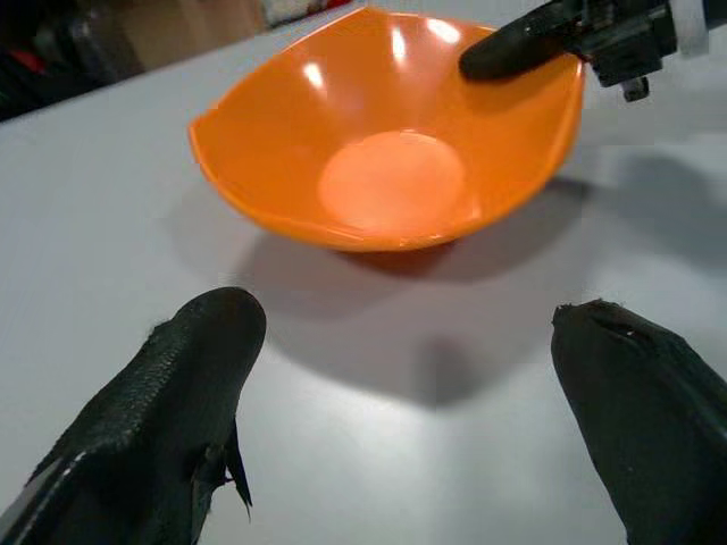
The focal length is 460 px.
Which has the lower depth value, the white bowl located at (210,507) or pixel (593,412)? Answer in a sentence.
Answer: I don't see a white bowl.
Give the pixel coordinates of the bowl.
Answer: (392,136)
